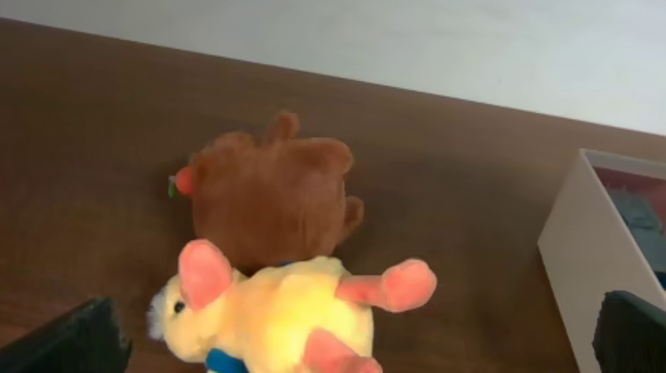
Question: If the end effector travels 3.9 inches straight along where it's pointed, does it stop short of the brown plush at pixel (277, 214)? Reply YES or NO.
Answer: YES

Question: Relative to my gripper, is the yellow plush at pixel (277, 327) on the left or the right?
Answer: Left

Question: For alignment with the yellow plush at pixel (277, 327), how much vertical motion in the tool frame does the gripper need (inches)?
Answer: Down 3.8 inches

Question: Please estimate how far the yellow plush at pixel (277, 327) lies ahead of the gripper tips along its pointing axis. [inches]
Answer: 3.5 inches

Question: Does the hand's line of travel pass the brown plush at pixel (277, 214) at a distance of 2 inches or less? Reply YES or NO.
Answer: NO

